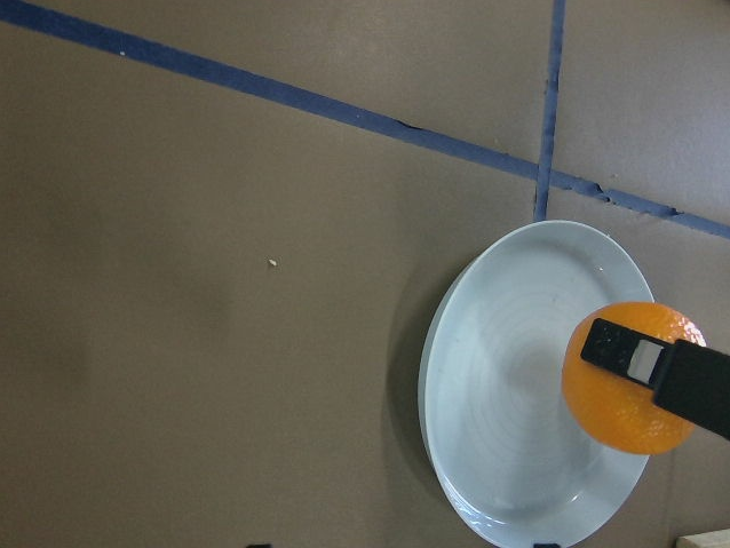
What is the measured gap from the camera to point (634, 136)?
366 millimetres

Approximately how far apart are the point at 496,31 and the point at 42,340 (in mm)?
281

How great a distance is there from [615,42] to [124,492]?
0.39 m

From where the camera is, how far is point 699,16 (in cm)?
40.0

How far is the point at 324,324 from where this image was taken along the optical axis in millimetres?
261

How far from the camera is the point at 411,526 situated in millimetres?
285

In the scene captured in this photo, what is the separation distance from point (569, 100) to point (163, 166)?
0.25 metres

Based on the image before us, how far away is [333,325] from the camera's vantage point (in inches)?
10.38

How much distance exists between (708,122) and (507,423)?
0.29m

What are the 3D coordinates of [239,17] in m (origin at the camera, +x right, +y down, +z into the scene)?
(-0.057, -0.117, 0.242)

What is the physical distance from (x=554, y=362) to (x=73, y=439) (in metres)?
0.26

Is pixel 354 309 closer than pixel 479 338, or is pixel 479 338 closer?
pixel 354 309

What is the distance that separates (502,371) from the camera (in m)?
0.31

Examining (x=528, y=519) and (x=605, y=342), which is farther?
(x=528, y=519)

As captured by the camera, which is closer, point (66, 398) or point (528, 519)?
point (66, 398)

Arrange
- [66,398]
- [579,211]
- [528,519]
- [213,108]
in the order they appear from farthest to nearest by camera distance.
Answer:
[579,211], [528,519], [213,108], [66,398]

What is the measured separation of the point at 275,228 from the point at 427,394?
111 millimetres

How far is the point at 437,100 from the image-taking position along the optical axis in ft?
0.95

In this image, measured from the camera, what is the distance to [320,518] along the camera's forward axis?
0.857ft

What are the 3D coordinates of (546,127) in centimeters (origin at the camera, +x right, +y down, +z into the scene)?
(11.2, -9.0, 32.8)

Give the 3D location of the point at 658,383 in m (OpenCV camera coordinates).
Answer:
(0.132, 0.049, 0.238)

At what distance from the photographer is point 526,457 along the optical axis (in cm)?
31.9

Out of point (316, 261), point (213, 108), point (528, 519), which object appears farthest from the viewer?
point (528, 519)
